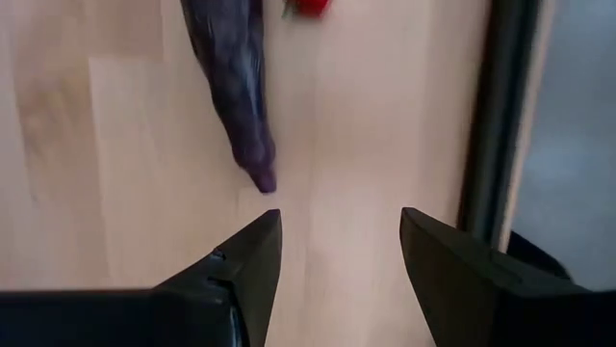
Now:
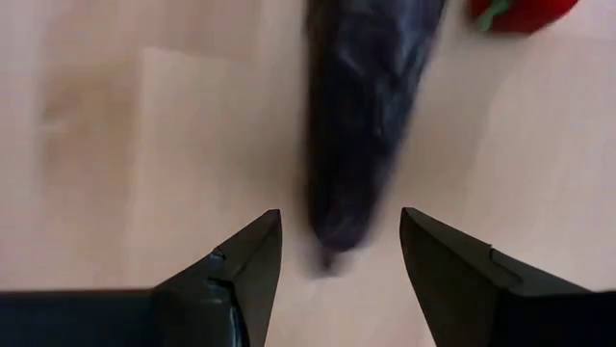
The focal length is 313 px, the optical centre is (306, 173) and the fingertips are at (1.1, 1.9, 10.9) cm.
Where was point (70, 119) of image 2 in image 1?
[45, 122]
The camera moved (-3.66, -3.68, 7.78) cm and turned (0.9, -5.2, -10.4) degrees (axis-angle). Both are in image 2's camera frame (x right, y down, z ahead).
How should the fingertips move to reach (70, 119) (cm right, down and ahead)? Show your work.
Same point in image 1: (45, 122)
Lens distortion: small
With the camera's turn undone = (45, 122) rotated by (-0.9, 5.2, 10.4) degrees = (102, 90)
Disparity in x = 102 - 70 = 32 px
Pixels from centre = 102 - 306 = -204 px
Depth = (focal length · move right - pixels from centre · move ahead) / disparity = (313 · (-3.66) - (-204) · 7.78) / 32 = (-1145.58 - (-1587.12)) / 32 = 441.54 / 32 = 13.8 cm
Right of the camera = (x - centre x) · depth / focal length = (70 - 306) · 13.8 / 313 = -10.4 cm
Down from the camera = (y - centre y) · depth / focal length = (119 - 173) · 13.8 / 313 = -2.4 cm
From the fingertips = (right, down, depth) - fingertips = (-10.4, -2.4, 13.8) - (1.1, 1.9, 10.9) = (-11.5, -4.3, 2.9) cm
Would the fingertips close on that exact spot? no
